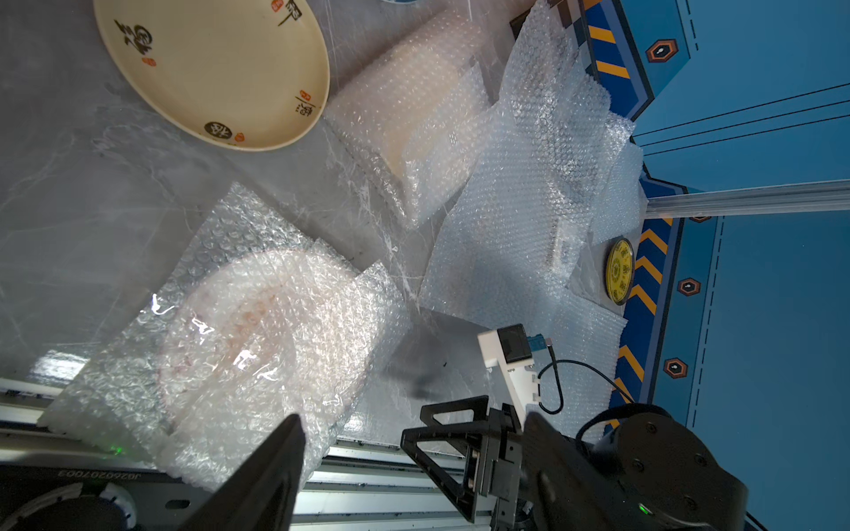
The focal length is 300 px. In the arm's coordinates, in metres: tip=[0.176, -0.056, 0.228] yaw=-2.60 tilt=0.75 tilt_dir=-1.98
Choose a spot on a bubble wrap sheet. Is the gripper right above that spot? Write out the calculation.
Bubble wrap sheet: at (261, 334)
Going straight down, the gripper lands at: (277, 314)
Error right in the image ≈ -0.013 m
Error up in the image ≈ -0.013 m
Image right, in the arm's axes = (cos(yaw), sin(yaw)) = (cos(-2.60), sin(-2.60)) = (-0.857, -0.516)
Image up, in the arm's axes = (-sin(yaw), cos(yaw)) = (0.516, -0.857)
Move = error right × image right + error up × image up = -0.013 × (-0.857, -0.516) + (-0.013) × (0.516, -0.857) = (0.004, 0.018) m
New position = tip + move = (0.176, -0.056) + (0.004, 0.018) = (0.180, -0.038) m
Distance to move = √(0.004² + 0.018²) = 0.018 m
Lined up (within 0.02 m)? 0.018 < 0.02, so yes
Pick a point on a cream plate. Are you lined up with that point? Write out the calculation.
Cream plate: at (226, 63)
Going straight down, the gripper lands at: (277, 314)
Error right in the image ≈ -0.027 m
Error up in the image ≈ 0.189 m
Image right, in the arm's axes = (cos(yaw), sin(yaw)) = (cos(-2.60), sin(-2.60)) = (-0.857, -0.516)
Image up, in the arm's axes = (-sin(yaw), cos(yaw)) = (0.516, -0.857)
Move = error right × image right + error up × image up = -0.027 × (-0.857, -0.516) + 0.189 × (0.516, -0.857) = (0.121, -0.148) m
New position = tip + move = (0.176, -0.056) + (0.121, -0.148) = (0.297, -0.204) m
Distance to move = √(0.121² + (-0.148)²) = 0.191 m
Lined up (within 0.02 m)? 0.191 ≥ 0.02, so no
